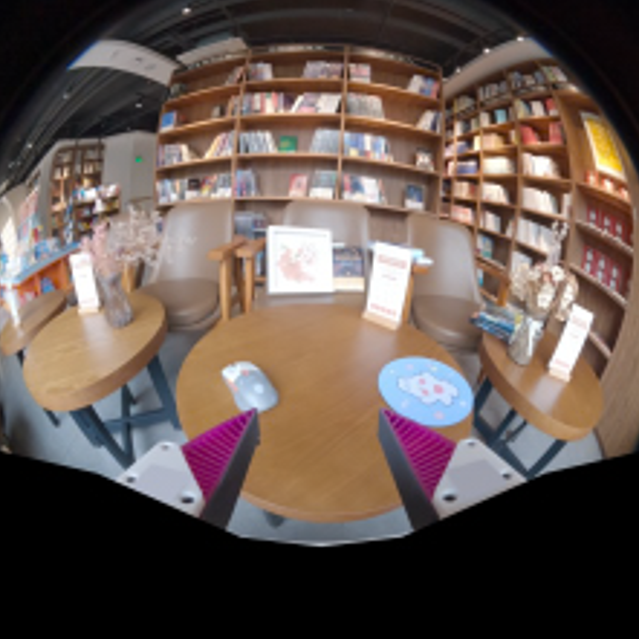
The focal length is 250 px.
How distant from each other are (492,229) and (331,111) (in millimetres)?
2221

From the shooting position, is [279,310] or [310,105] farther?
[310,105]

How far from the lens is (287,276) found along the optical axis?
104.8 centimetres

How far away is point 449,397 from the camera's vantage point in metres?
0.428

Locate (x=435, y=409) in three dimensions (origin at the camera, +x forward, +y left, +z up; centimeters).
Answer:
(40.2, -20.8, -16.2)

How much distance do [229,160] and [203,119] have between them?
62.2 cm

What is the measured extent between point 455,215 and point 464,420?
3740mm

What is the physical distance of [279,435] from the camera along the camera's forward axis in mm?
346

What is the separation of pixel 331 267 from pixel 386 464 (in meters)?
0.910

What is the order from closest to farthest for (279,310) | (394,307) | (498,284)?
(394,307), (279,310), (498,284)

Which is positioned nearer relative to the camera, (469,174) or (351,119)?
(351,119)

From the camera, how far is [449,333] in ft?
2.875

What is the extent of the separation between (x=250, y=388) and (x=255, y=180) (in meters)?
2.004

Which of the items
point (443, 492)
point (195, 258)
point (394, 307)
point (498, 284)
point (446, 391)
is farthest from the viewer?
point (498, 284)

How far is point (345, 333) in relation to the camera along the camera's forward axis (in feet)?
2.053

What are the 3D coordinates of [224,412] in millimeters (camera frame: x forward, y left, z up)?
(371, 155, -150)

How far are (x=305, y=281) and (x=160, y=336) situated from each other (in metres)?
0.649

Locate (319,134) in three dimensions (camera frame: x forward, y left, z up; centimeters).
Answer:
(160.2, 0.2, 145.7)

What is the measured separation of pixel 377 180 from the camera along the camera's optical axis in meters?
1.792

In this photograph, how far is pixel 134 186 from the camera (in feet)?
13.086

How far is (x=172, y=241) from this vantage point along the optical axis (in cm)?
116.4

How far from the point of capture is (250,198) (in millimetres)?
1862
